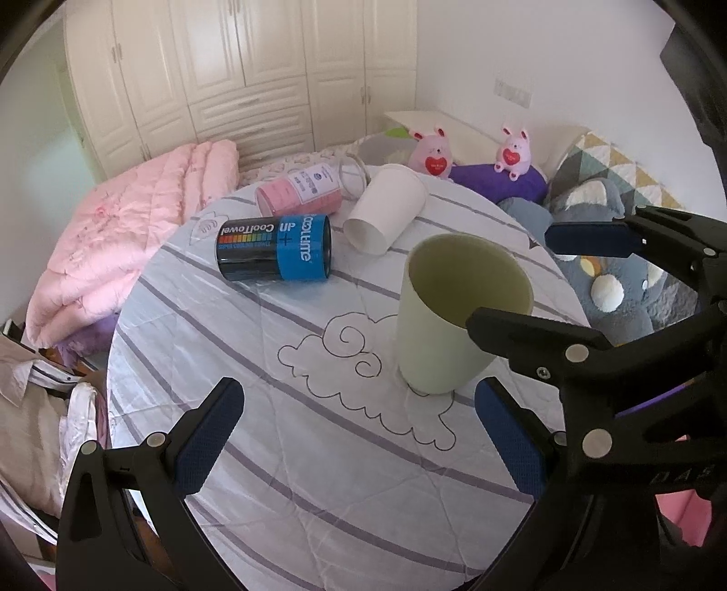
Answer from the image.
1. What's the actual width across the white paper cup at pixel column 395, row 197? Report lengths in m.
0.057 meters.
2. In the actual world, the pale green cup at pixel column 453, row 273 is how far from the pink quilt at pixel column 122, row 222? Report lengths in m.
1.042 meters.
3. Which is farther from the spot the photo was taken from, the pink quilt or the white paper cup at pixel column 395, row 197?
The pink quilt.
